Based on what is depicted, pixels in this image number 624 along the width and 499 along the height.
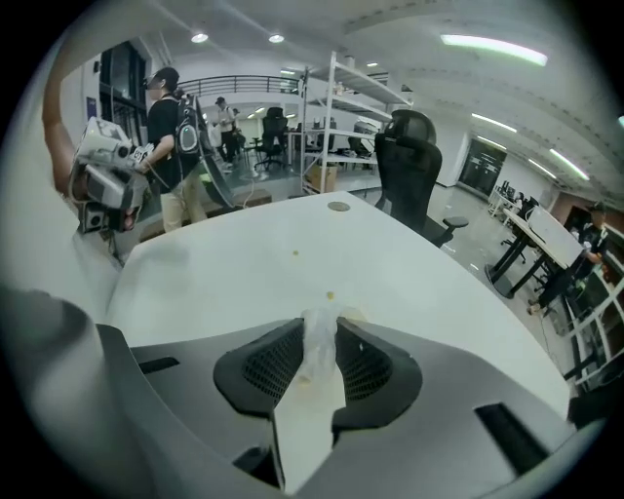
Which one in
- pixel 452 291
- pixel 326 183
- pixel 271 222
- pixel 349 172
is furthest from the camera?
pixel 349 172

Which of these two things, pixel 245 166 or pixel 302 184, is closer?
pixel 302 184

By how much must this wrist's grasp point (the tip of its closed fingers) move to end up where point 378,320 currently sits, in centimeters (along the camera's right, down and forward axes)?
(7.5, 2.9, 4.5)

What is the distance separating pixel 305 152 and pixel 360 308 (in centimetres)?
257.6

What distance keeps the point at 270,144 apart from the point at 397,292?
10.643 feet

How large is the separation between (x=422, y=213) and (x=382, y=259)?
662 mm

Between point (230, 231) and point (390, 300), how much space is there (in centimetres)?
30.0

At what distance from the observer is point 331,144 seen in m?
2.453

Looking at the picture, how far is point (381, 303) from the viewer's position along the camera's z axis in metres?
0.169

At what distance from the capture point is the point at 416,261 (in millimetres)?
226

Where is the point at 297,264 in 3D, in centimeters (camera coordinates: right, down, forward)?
(-3.0, 2.4, 21.2)

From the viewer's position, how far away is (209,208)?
160.0 centimetres

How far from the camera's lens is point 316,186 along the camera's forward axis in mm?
2131

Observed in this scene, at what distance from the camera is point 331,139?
239.2cm

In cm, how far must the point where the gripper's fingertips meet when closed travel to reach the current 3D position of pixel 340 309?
6.7

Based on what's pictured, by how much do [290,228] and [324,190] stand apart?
6.526 feet

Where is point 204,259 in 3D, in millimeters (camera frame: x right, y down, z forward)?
(-188, 19, 206)

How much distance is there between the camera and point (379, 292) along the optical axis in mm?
180

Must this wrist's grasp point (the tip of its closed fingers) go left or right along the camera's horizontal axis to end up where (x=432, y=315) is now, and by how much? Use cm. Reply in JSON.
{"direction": "right", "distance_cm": 15.3}

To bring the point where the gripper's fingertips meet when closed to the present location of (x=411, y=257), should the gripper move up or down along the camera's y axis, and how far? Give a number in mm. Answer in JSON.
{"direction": "up", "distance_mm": 36}

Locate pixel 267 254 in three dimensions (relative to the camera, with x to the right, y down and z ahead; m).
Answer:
(-0.080, 0.010, 0.224)

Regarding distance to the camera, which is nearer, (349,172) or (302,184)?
(302,184)

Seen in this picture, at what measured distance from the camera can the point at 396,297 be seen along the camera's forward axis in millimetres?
174

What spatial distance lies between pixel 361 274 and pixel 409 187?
27.21 inches

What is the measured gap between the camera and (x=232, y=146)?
112.52 inches

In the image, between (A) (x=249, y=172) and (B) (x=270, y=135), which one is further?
(A) (x=249, y=172)

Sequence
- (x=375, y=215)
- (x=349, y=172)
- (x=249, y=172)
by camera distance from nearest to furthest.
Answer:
(x=375, y=215) < (x=249, y=172) < (x=349, y=172)
